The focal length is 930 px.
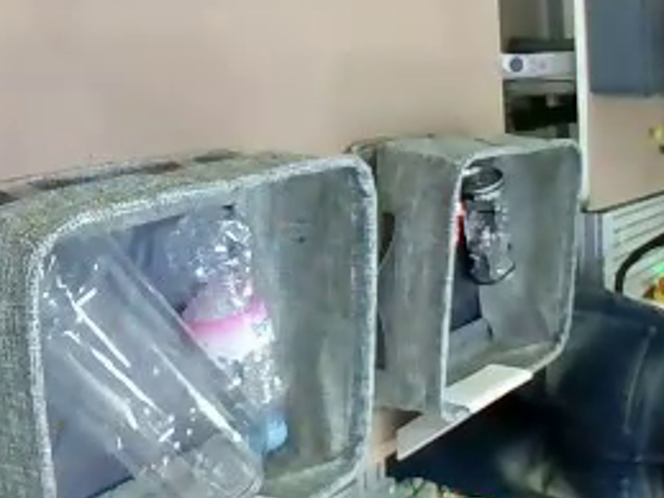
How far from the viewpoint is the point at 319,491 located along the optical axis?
0.60 meters

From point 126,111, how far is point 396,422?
0.41 meters

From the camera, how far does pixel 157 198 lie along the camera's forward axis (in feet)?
1.39

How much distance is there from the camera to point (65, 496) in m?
0.52

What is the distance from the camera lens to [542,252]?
3.134 feet

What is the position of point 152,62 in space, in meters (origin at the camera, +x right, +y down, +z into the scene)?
(-0.111, -0.118, 0.569)

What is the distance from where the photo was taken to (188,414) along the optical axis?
0.61 meters

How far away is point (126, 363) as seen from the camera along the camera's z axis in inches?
21.92

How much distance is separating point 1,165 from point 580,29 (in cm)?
158.2

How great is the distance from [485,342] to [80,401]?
53.3cm

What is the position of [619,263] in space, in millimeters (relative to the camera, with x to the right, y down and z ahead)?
(684, 28, 2143)

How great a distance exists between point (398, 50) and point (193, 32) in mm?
269

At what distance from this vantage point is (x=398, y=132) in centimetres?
82.7

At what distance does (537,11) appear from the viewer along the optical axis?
3.66m

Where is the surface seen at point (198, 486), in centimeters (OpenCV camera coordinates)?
(-8.8, 15.7, 60.0)

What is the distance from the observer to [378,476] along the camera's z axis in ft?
3.48

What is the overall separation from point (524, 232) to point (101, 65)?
55.2cm
